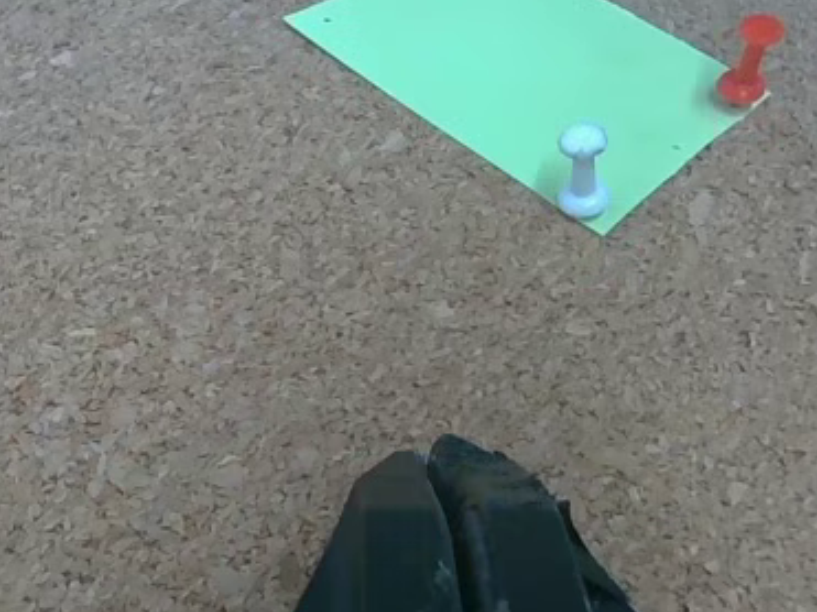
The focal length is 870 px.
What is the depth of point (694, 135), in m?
0.145
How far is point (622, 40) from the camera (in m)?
0.159
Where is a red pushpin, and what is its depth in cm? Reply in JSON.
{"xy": [741, 84], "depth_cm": 14.5}
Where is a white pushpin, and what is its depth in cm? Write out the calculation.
Pixel: (584, 199)
Edge pixels: (583, 124), (583, 219)
Span in pixels = 219 − 124 = 95 px
Physical span ≈ 1.4 cm
Depth = focal length × physical span / span in pixels = 870 × 1.4 / 95 = 12.8 cm
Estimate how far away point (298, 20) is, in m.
0.160
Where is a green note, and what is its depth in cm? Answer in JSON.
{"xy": [472, 34], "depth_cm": 15.9}
